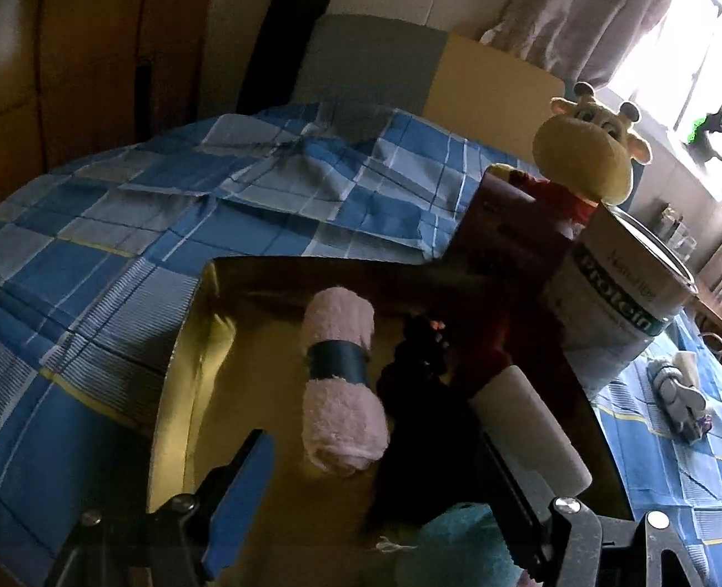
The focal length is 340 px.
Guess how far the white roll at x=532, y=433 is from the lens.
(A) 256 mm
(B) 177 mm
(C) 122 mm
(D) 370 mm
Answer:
B
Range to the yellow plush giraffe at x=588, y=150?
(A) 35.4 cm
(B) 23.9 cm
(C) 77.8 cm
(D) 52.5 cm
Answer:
B
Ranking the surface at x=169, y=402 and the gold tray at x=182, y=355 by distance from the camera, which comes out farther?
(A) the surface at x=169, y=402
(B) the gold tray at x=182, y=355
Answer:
B
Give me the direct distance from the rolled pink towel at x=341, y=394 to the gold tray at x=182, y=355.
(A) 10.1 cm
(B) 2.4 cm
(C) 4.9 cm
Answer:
A
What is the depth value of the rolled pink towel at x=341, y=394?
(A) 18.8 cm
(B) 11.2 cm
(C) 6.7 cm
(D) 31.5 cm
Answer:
A
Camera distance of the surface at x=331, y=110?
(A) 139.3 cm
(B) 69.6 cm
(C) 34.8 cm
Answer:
B
